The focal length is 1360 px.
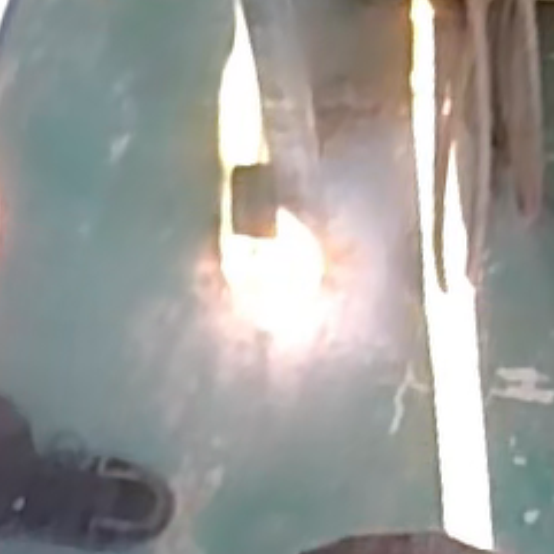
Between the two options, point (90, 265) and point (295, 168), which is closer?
point (295, 168)

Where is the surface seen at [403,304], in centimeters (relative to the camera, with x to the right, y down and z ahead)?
(15.6, 3.4, 167.3)

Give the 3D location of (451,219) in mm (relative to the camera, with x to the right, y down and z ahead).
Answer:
(226, -74, 1743)

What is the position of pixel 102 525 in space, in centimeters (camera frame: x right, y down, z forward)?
(-19.0, 27.2, 151.6)

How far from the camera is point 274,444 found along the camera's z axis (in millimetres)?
1605

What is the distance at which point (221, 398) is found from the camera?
163.9 cm

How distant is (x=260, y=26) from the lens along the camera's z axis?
4.173ft

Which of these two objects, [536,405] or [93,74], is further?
[93,74]

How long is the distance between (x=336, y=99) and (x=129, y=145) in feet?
0.962

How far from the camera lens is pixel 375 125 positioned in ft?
6.103

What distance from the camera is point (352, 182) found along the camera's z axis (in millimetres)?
1747

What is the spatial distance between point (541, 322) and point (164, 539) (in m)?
0.525

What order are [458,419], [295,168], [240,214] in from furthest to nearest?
[240,214] → [458,419] → [295,168]

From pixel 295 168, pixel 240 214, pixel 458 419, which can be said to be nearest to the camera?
pixel 295 168

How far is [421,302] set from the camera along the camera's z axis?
1668 millimetres

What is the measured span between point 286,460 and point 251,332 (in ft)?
0.600

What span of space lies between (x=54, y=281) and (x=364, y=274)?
0.385 metres

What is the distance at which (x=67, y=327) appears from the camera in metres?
1.675

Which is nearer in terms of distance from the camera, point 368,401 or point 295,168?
point 295,168

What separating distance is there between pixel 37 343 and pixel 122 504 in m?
0.251

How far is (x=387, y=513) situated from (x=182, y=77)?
696 millimetres

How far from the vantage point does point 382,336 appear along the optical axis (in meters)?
1.661

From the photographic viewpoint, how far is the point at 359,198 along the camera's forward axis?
1.734 meters
